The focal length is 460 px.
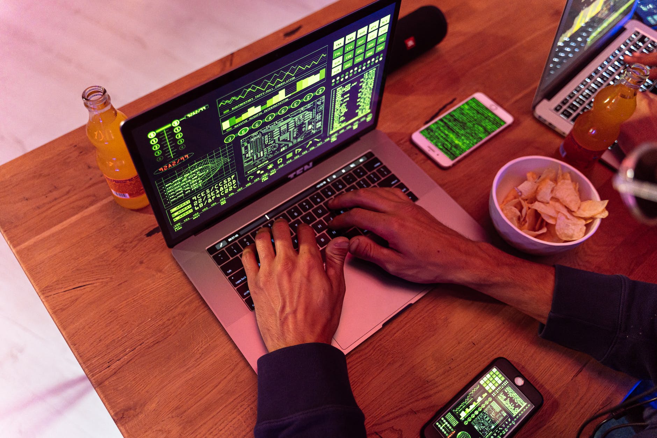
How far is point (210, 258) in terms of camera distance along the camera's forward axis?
87 cm

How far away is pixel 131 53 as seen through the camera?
205 centimetres

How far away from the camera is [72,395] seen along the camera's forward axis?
144 cm

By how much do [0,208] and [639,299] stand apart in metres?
1.22

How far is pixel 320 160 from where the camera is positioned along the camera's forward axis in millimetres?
996

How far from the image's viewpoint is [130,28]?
212 centimetres

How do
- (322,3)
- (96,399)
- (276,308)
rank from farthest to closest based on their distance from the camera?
1. (322,3)
2. (96,399)
3. (276,308)

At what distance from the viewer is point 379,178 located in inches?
39.2

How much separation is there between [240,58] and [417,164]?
20.3 inches

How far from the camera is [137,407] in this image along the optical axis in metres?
0.77

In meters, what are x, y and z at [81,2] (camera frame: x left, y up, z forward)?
(1.16, 1.02, 2.19)

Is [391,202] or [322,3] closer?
[391,202]

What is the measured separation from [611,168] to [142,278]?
3.41 feet

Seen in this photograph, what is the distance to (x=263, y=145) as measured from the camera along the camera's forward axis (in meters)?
0.84

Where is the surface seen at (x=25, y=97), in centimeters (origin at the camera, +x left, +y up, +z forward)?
(123, 50, 188)

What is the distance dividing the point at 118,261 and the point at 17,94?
1441 mm

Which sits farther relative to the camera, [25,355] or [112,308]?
[25,355]

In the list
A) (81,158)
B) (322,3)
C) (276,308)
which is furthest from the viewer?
(322,3)

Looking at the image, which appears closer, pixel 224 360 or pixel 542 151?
pixel 224 360

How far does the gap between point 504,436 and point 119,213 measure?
2.73 ft

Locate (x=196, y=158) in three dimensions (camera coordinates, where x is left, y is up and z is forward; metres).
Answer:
(0.21, 0.10, 0.75)

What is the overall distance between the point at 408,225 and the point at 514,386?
34cm

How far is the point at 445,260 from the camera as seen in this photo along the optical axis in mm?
859
